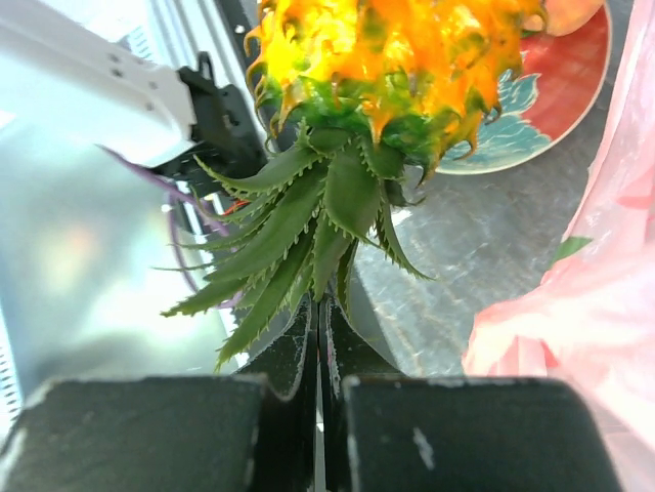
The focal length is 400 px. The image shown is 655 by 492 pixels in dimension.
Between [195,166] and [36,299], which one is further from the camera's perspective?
[36,299]

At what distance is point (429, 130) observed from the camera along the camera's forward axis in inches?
5.00

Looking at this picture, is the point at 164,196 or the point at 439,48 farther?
the point at 164,196

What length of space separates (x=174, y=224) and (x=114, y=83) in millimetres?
260

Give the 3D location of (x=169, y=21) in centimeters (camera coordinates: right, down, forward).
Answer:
(-19.9, -28.8, 50.5)

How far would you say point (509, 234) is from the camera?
0.36 metres

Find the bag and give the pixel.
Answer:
(583,338)

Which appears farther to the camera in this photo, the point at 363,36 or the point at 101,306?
the point at 101,306

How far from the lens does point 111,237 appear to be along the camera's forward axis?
51.5 centimetres

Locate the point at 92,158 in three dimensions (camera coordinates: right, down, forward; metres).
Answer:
(-0.314, -0.119, 0.534)

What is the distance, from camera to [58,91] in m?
0.22

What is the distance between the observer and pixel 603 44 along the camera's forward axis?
1.067 feet

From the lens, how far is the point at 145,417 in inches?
1.26

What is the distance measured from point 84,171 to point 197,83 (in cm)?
31.9

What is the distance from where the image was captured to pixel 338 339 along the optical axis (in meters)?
0.10

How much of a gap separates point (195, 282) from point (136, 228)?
0.378 feet

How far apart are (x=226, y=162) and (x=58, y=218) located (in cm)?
35.2

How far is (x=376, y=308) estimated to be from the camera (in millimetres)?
400

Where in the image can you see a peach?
(569, 10)
